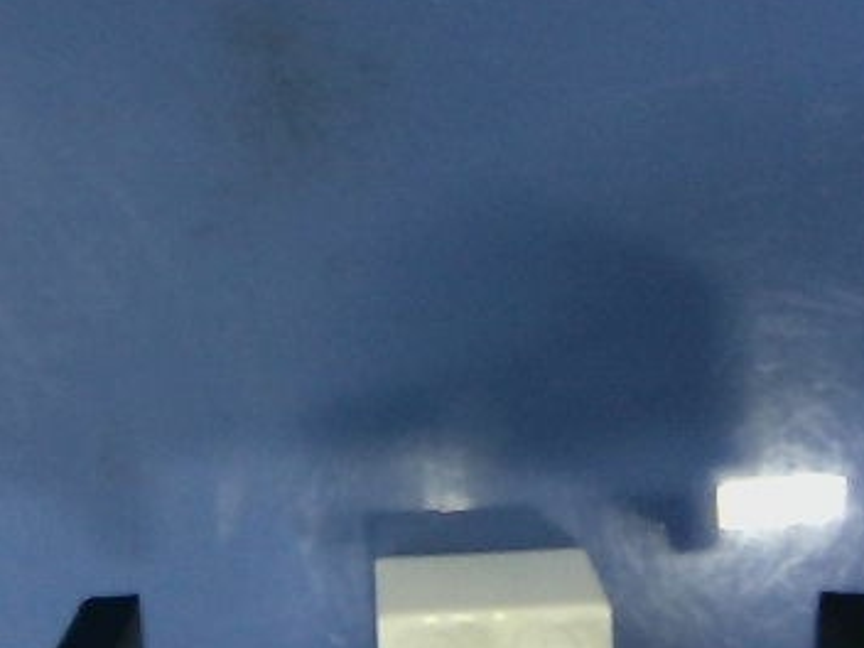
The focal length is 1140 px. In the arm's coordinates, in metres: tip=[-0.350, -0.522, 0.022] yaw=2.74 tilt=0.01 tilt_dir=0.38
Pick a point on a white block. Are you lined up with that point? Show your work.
White block: at (497, 641)
Spot straight below the gripper: (484, 611)
Gap right in the image: about 0.002 m
Gap up in the image: about -0.005 m
Image right, in the arm's axes = (cos(yaw), sin(yaw)) = (cos(2.74), sin(2.74)) = (-0.920, 0.391)
Image up, in the arm's axes = (-sin(yaw), cos(yaw)) = (-0.391, -0.920)
Move = gap right * image right + gap up * image up = 0.002 * (-0.920, 0.391) + (-0.005) * (-0.391, -0.920) = (0.000, 0.005) m
New position = tip + move = (-0.350, -0.522) + (0.000, 0.005) = (-0.350, -0.517) m
Length of the move = sqrt(0.000^2 + 0.005^2) = 0.005 m
Lined up (within 0.02 m)? 0.005 < 0.02, so yes
